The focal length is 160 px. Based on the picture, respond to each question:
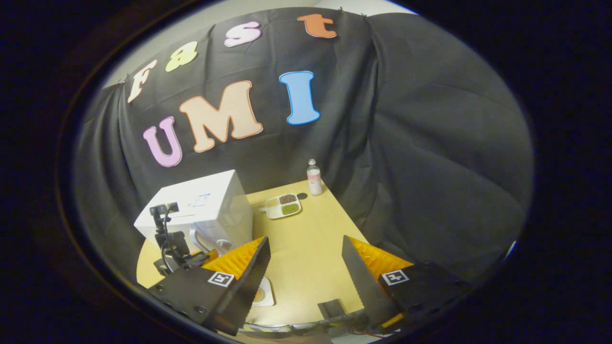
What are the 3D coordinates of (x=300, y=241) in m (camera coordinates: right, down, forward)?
(-0.020, 0.263, 0.498)

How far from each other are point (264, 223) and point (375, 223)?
2.722ft

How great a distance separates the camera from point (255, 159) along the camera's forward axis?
2.339ft

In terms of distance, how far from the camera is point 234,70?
47.5cm

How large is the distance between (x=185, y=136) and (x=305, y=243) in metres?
0.772

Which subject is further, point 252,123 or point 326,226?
point 252,123

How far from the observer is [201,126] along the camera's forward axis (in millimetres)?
557

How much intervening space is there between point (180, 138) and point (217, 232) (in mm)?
594

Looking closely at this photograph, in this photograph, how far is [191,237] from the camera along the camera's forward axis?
0.298 m

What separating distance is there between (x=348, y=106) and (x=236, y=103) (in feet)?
1.763

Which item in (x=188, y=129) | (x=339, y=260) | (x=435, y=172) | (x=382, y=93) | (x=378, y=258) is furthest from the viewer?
(x=382, y=93)

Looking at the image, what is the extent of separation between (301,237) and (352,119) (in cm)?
68.7

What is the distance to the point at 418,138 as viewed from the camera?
1.704ft

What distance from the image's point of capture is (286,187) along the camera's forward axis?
0.812 m

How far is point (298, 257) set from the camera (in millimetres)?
436

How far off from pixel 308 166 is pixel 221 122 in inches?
19.88

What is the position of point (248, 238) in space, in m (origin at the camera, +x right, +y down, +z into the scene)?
(-0.203, 0.253, 0.478)

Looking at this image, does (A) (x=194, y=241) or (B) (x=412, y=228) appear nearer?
(A) (x=194, y=241)

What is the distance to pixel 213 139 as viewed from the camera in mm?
607

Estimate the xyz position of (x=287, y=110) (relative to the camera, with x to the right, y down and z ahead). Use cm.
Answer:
(-8.6, -34.3, 63.9)

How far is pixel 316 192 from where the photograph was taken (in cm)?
70.9

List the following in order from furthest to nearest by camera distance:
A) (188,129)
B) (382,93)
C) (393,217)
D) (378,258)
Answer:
(393,217) → (382,93) → (188,129) → (378,258)
